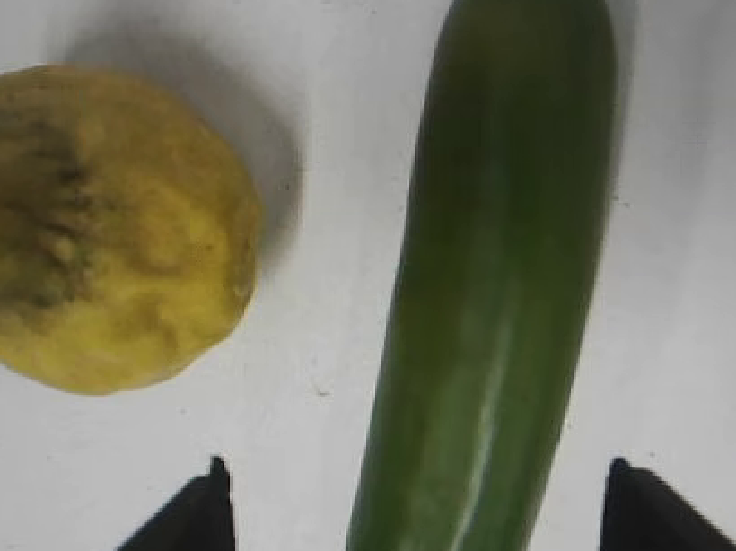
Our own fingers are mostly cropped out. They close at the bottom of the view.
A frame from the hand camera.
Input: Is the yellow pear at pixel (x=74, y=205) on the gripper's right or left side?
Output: Left.
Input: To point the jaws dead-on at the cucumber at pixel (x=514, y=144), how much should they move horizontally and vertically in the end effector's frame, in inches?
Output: Right 0.8 in, then up 1.5 in.
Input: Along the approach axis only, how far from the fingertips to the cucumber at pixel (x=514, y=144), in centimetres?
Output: 7.2 cm.
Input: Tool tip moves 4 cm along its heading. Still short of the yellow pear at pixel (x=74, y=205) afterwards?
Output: Yes.
